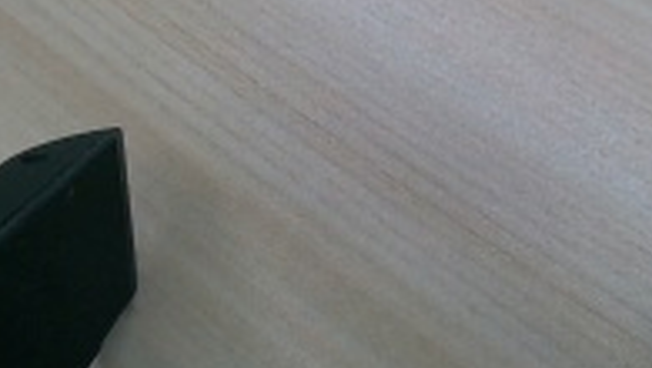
Can you tell how far the surface at (55, 122) is from the camera in m?
Answer:
approximately 0.117m
Where along the depth axis is the surface at (118, 359), counting from the camera in m?
Answer:
approximately 0.103m
Check whether the distance from the camera to the surface at (165, 102) is below 0.2m.
Answer:
yes
Please report the distance between the lens and the surface at (466, 135). (in m)
Answer:
approximately 0.108m
